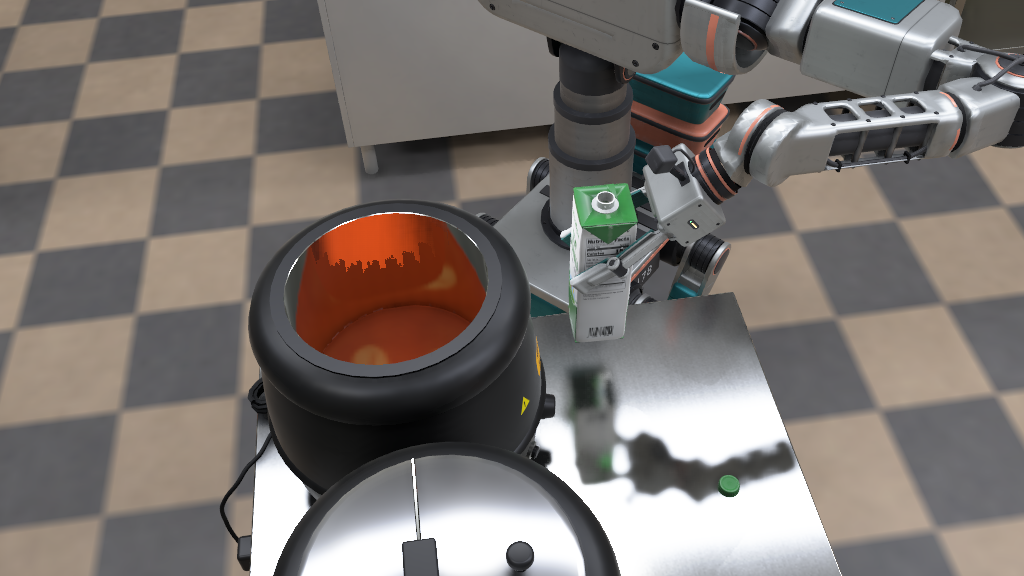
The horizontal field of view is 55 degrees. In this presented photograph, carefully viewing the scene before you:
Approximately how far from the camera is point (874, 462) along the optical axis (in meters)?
2.211

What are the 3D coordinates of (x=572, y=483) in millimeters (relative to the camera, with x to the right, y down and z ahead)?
(77, 249, 1241)

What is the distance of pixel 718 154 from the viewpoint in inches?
43.37

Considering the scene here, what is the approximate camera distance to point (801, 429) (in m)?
2.277

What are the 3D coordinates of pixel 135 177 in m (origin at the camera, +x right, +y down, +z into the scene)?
(-1.146, -0.336, 2.965)

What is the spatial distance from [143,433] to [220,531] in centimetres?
35.6

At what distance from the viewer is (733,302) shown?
4.696 feet

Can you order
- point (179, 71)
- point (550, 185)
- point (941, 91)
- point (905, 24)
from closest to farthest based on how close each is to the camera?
1. point (941, 91)
2. point (905, 24)
3. point (550, 185)
4. point (179, 71)

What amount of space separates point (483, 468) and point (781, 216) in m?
2.040

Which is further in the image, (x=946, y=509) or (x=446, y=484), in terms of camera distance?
(x=946, y=509)

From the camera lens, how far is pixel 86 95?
10.670ft

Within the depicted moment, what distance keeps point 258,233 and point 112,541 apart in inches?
38.07

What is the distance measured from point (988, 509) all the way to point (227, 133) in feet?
7.799

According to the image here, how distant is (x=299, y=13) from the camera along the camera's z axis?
3.534 metres

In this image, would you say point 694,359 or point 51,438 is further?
point 51,438

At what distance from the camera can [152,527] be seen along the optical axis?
2.171 metres

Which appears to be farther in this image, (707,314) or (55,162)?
(55,162)

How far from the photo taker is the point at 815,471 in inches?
86.68

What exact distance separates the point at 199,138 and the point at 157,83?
0.362m

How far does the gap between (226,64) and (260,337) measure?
8.331ft

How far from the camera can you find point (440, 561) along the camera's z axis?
840mm

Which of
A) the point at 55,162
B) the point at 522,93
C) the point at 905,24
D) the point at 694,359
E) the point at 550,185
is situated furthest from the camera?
the point at 55,162

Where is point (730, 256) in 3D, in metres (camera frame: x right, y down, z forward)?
(0.595, -0.086, 2.653)
